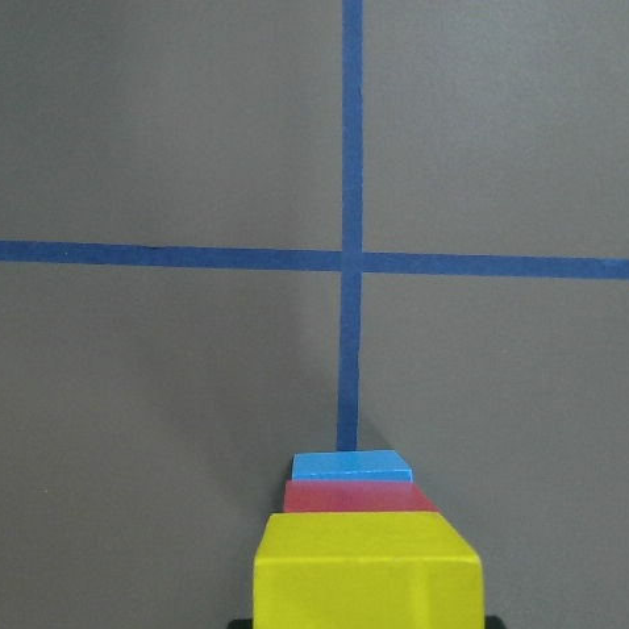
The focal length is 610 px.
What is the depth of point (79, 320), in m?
0.292
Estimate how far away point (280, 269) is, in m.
0.295
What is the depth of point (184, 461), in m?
0.290
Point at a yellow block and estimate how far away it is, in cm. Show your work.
Position in the image: (330, 571)
Opposite edges: (254, 571), (480, 571)
Apparent size = 480 - 254 = 226 px
Real size ~ 5.4 cm
Distance from the camera = focal length * real size / apparent size = 610 * 5.4 / 226 = 14.6 cm
